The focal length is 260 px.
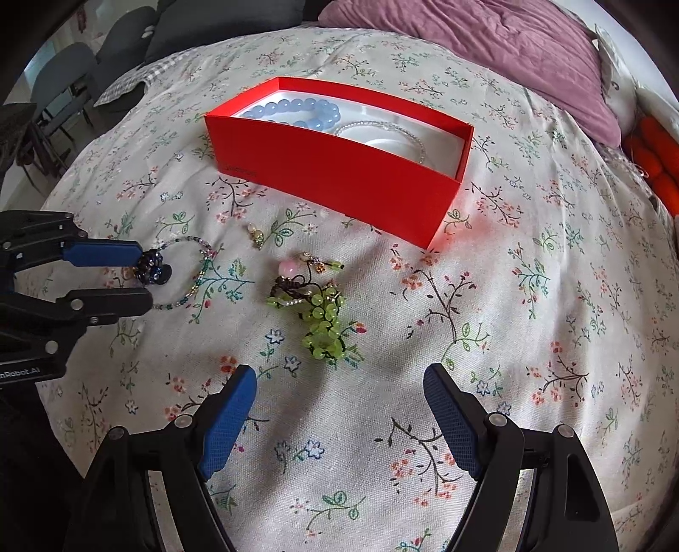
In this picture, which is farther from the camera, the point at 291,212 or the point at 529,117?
the point at 529,117

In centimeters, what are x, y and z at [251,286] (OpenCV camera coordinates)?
(-5.3, -0.7, 15.0)

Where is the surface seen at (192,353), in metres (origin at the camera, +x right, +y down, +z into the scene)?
(-0.083, 0.030, 0.127)

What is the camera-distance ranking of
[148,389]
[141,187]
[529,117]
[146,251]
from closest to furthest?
[148,389]
[146,251]
[141,187]
[529,117]

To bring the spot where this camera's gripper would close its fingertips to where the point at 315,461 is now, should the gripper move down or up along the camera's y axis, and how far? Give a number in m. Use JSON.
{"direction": "down", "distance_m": 0.039}

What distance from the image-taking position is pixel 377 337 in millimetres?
137

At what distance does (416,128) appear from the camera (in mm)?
162

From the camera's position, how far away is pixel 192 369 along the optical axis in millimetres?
123

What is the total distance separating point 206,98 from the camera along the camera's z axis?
248 millimetres

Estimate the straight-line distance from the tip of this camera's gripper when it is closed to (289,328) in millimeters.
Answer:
37

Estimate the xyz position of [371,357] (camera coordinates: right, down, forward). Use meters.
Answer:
(0.016, 0.030, 0.132)

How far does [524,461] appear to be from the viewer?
5.5cm

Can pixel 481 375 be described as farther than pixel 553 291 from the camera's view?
No

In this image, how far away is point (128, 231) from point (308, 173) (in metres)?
0.159

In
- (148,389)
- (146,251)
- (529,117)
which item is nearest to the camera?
(148,389)

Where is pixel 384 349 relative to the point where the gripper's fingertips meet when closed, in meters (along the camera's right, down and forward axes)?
(0.022, -0.010, 0.005)

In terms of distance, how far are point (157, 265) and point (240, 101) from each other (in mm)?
143

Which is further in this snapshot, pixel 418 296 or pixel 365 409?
pixel 418 296

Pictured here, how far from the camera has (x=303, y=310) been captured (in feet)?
0.474

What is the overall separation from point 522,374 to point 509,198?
15.6 centimetres

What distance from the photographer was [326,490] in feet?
0.324

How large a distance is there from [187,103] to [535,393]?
496 mm

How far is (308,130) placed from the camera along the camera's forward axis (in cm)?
12.2

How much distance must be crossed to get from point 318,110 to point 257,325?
0.169 metres

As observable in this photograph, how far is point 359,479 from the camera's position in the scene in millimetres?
102

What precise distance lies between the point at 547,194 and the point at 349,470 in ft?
0.982

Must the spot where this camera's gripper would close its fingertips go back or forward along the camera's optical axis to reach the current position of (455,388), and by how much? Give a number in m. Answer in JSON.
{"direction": "back", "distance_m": 0.041}
